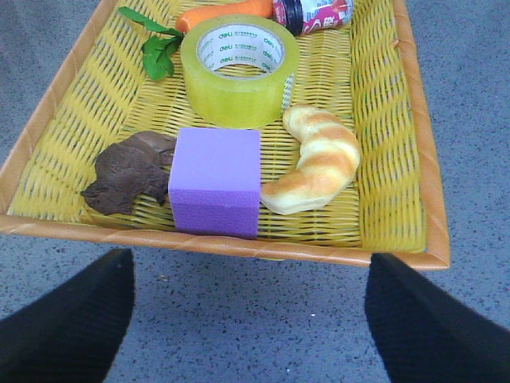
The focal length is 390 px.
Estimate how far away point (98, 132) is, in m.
0.33
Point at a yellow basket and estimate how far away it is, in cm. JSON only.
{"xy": [358, 72], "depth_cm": 40.8}
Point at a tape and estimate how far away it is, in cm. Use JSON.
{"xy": [229, 101], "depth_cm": 34.5}
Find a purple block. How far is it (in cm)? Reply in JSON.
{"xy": [215, 175], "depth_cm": 26.1}
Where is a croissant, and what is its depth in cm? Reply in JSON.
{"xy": [327, 167], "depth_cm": 30.3}
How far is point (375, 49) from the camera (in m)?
0.40
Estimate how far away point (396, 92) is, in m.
0.34
